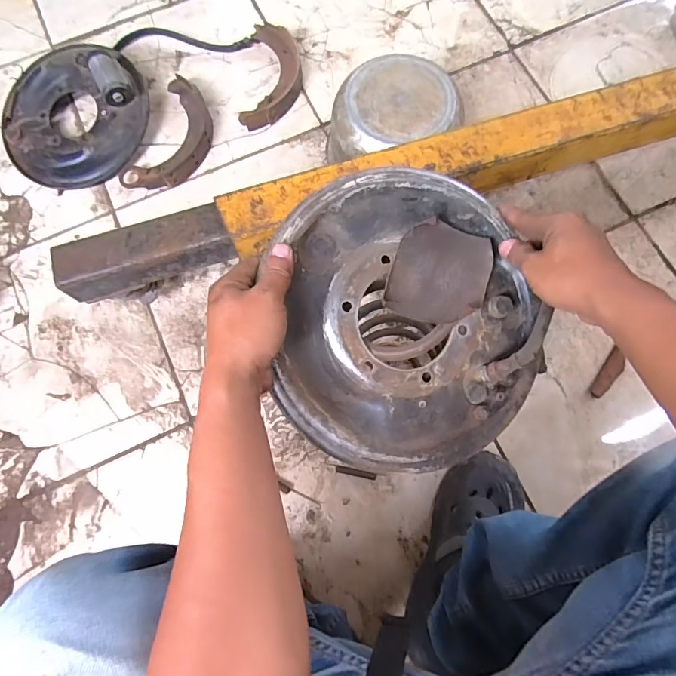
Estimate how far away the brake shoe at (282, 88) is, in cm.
83.8
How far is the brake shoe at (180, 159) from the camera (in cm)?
81.3
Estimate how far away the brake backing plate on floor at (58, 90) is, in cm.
80.1
